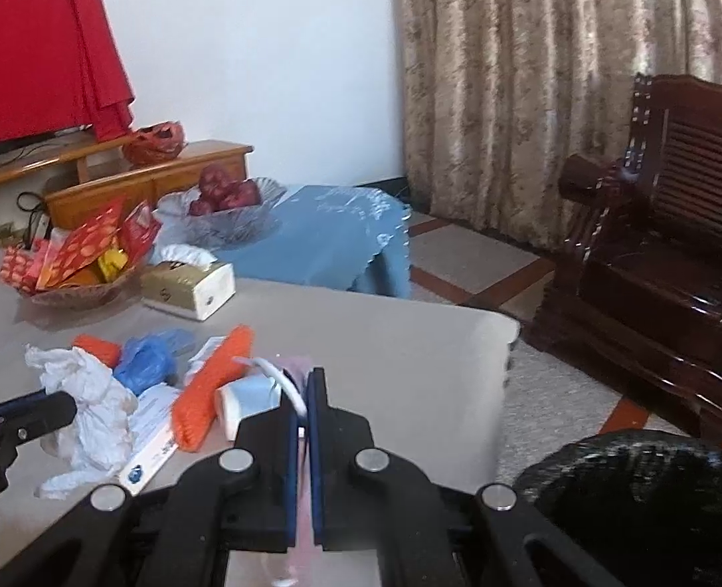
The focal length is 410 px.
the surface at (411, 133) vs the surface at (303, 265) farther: The surface at (411, 133).
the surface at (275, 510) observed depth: 0.07 meters.
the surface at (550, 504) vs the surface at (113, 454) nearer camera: The surface at (113, 454).
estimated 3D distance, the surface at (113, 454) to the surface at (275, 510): 0.14 meters.
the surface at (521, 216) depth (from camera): 2.01 meters.
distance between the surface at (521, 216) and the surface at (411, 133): 0.90 meters.
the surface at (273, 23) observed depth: 1.74 meters.
